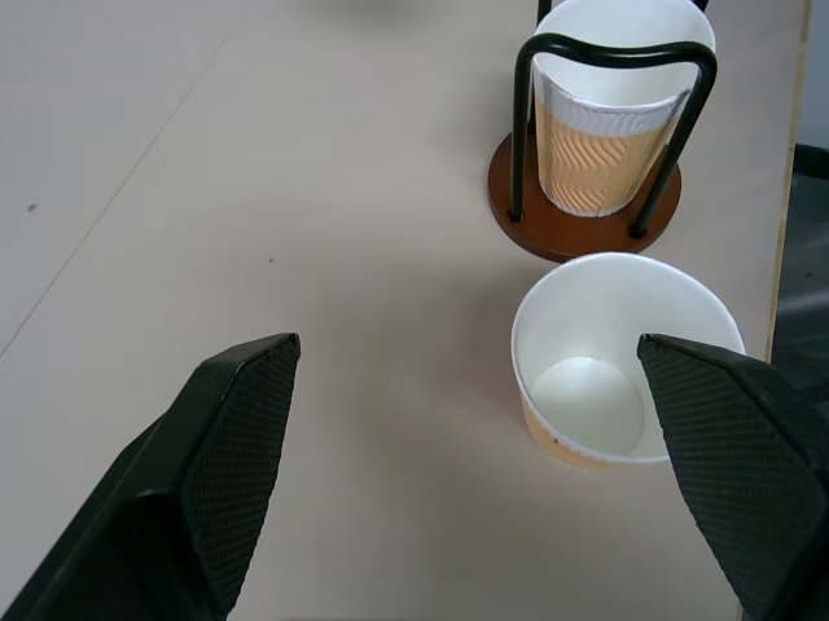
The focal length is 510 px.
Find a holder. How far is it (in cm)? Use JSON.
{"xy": [557, 236], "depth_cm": 27.4}
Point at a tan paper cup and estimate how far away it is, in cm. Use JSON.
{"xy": [579, 324], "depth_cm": 22.0}
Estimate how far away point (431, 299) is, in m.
0.277
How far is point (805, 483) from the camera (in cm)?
6.0
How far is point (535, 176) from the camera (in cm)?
28.8
